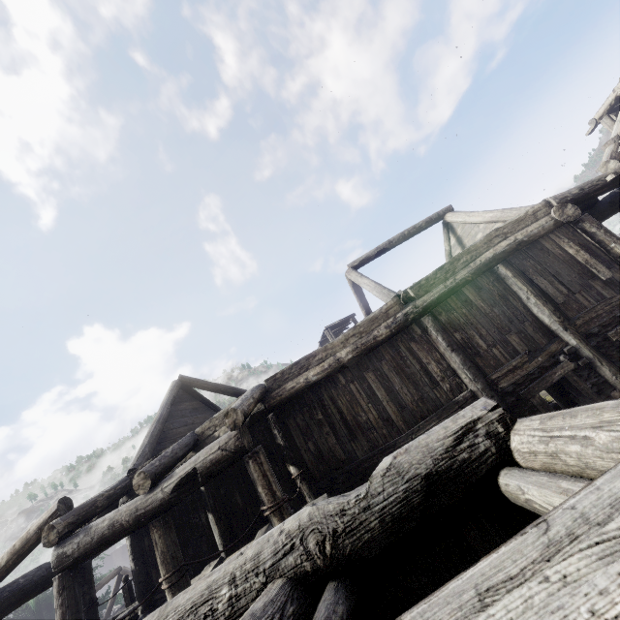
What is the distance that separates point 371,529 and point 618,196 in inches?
445

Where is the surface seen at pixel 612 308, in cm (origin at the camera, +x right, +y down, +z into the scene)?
(715, -3, 732)

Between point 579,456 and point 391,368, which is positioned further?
point 391,368

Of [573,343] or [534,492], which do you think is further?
[573,343]

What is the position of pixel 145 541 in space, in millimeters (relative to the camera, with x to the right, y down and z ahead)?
(-4250, 5980, 8023)

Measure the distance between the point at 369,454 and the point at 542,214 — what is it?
302 inches

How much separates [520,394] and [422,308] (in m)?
2.92

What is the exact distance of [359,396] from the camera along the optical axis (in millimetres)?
7961

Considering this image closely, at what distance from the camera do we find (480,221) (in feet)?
35.7

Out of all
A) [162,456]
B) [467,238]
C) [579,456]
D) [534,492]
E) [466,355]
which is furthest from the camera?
[467,238]

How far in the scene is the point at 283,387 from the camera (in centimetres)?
830

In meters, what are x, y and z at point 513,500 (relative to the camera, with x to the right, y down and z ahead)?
(1.39, 1.30, 2.11)

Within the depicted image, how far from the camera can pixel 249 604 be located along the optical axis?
2.28 meters

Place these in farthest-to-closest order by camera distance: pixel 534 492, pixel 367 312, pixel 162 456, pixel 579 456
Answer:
pixel 367 312 > pixel 162 456 > pixel 534 492 > pixel 579 456

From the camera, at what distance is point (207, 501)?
782cm

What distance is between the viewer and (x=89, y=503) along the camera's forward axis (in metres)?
7.18

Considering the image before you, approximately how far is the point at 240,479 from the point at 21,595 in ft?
17.4

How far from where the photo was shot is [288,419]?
26.6ft

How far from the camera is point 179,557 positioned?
579cm

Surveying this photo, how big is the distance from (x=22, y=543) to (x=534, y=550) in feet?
32.2

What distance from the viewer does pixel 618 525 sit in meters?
0.63

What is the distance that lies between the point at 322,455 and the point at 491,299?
5831 millimetres

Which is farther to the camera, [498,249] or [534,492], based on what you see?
[498,249]
